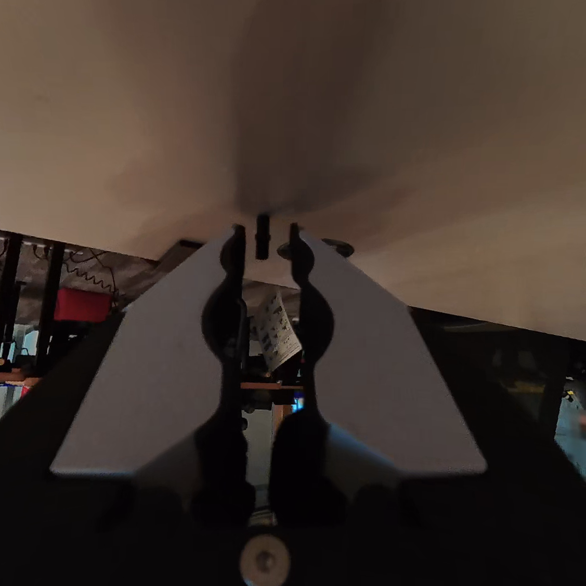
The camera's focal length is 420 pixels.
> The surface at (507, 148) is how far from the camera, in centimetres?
Roughly 11.0 centimetres from the viewpoint.
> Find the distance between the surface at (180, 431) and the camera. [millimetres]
69 millimetres.
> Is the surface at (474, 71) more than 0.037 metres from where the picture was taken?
Yes.
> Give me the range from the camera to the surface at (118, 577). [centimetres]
The surface at (118, 577) sits about 4.9 centimetres away.
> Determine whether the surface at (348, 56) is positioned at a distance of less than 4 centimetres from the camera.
No.
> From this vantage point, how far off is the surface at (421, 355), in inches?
3.4 inches or so.
